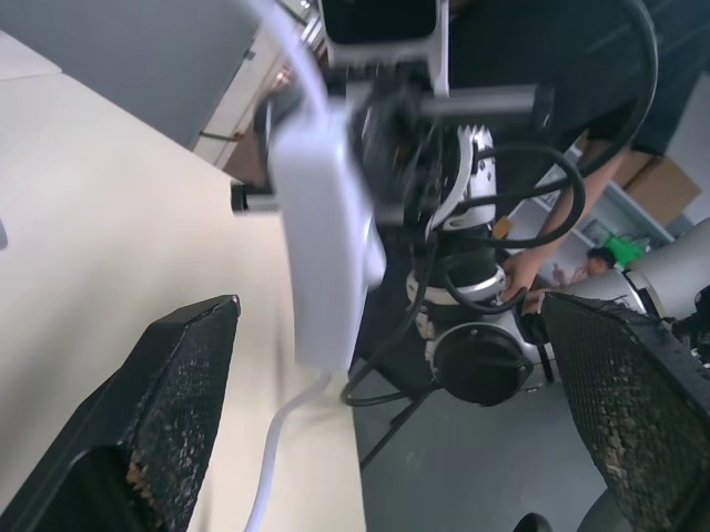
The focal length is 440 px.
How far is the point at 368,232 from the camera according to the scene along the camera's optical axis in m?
0.075

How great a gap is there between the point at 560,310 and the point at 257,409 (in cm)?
23.7

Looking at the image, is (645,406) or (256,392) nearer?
(645,406)

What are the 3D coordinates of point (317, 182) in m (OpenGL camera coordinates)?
(-0.005, 0.013, -0.064)

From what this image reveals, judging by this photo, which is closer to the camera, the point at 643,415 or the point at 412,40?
the point at 643,415

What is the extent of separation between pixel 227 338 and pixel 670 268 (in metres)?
0.308

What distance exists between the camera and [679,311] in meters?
0.282

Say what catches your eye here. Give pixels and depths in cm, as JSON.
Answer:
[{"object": "switch", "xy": [322, 254], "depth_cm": 7.0}]

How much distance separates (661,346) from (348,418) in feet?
0.979

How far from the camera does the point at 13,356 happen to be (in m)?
0.213

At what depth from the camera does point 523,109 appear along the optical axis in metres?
0.124

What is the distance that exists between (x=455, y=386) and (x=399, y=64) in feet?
0.781

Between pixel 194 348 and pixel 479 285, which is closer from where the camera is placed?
pixel 194 348

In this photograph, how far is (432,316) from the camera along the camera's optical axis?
32.1cm

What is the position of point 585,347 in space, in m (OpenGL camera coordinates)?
(0.044, -0.015, -0.084)

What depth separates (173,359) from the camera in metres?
0.067

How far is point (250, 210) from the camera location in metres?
0.164

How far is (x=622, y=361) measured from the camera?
0.072 m
